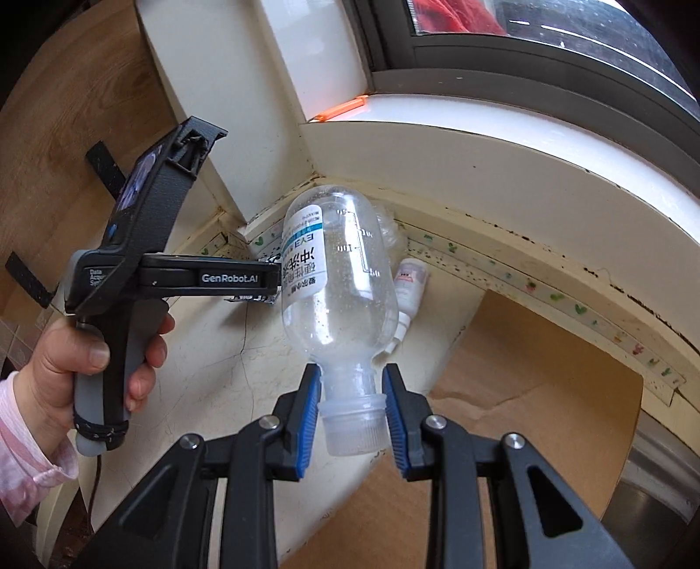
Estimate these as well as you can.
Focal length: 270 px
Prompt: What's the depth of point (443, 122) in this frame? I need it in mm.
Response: 164

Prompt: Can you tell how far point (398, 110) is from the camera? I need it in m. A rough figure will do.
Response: 0.20

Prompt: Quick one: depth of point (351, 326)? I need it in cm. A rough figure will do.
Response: 10

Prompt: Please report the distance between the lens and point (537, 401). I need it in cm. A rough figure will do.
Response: 13

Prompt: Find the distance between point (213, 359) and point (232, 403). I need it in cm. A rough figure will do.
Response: 5

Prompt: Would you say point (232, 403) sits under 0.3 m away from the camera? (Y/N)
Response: Y

